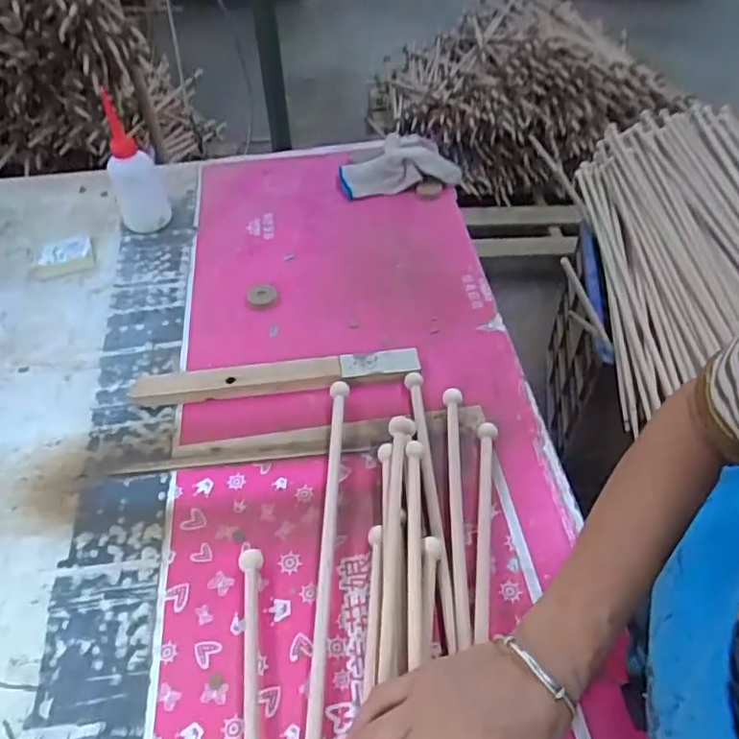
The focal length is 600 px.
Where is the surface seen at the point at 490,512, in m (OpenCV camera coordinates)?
(0.105, 0.123, 0.516)

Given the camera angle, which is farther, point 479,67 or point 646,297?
point 479,67

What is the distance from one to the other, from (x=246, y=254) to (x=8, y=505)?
382mm

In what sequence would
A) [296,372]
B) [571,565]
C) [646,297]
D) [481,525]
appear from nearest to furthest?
[571,565]
[481,525]
[296,372]
[646,297]

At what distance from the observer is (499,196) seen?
1.673 meters

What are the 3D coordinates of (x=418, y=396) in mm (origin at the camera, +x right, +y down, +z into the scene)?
(49, 27, 587)

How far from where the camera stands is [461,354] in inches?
24.90

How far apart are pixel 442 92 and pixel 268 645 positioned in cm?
152.1

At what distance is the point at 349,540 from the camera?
504 millimetres

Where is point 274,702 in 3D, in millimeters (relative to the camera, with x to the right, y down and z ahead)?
(-68, 238, 427)

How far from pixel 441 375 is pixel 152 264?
0.398 metres

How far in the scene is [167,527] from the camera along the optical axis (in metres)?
0.520

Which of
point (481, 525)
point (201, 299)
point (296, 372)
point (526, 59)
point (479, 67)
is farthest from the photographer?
point (479, 67)

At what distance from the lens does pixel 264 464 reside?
0.555 meters

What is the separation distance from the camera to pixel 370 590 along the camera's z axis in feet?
1.532

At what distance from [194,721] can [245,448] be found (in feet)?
0.743

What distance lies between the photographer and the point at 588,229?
1101mm

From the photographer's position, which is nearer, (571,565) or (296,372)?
(571,565)

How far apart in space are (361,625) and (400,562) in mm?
56

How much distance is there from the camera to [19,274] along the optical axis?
29.55 inches

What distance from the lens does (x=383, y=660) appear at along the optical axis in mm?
439

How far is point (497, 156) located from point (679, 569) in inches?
58.80

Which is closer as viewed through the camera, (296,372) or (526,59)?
(296,372)
